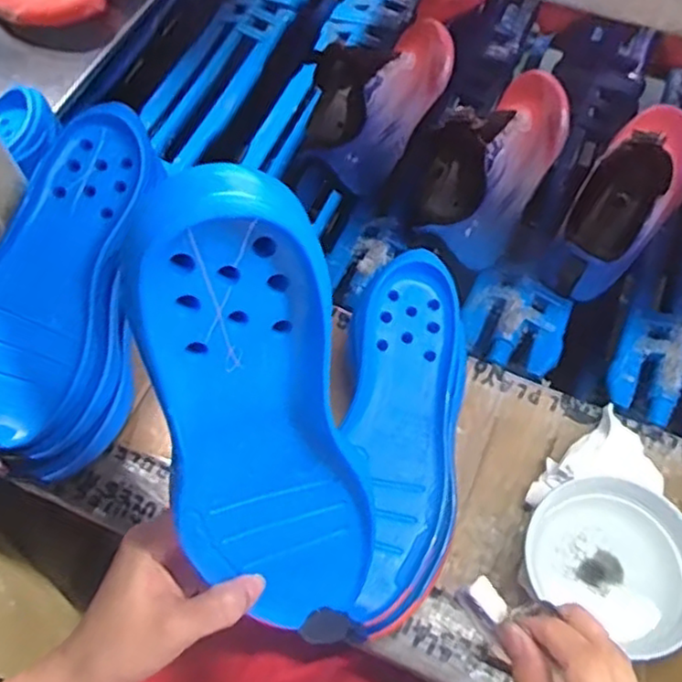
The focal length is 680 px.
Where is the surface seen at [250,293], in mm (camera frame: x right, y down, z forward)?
(-37, -19, 275)

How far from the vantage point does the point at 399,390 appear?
48.8 cm

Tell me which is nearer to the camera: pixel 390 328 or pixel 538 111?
pixel 390 328

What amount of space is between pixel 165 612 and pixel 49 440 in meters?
0.207

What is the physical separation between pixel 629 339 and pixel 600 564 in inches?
9.14

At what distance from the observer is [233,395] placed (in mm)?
298

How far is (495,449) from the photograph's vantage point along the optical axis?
526mm

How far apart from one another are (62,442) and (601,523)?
386mm

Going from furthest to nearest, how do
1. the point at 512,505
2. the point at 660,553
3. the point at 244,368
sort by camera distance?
the point at 512,505 → the point at 660,553 → the point at 244,368

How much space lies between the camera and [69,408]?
0.496m

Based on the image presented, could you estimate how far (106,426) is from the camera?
0.515m

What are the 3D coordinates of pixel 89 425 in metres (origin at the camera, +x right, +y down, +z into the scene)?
(-0.188, 0.063, 0.507)

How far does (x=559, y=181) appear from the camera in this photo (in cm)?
69.8

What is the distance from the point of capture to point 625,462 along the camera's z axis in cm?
48.9

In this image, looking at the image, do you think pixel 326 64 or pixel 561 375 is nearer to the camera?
pixel 326 64

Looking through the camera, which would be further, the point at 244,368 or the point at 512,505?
the point at 512,505

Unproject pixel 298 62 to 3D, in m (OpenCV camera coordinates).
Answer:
(-0.050, -0.328, 0.799)

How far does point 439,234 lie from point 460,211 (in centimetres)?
3.1

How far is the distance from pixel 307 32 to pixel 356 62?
176 mm

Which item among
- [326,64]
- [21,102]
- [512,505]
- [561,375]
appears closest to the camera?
[512,505]

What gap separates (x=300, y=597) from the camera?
377 mm

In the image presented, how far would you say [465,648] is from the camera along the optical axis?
466 mm

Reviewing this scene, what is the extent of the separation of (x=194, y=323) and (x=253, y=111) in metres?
0.573
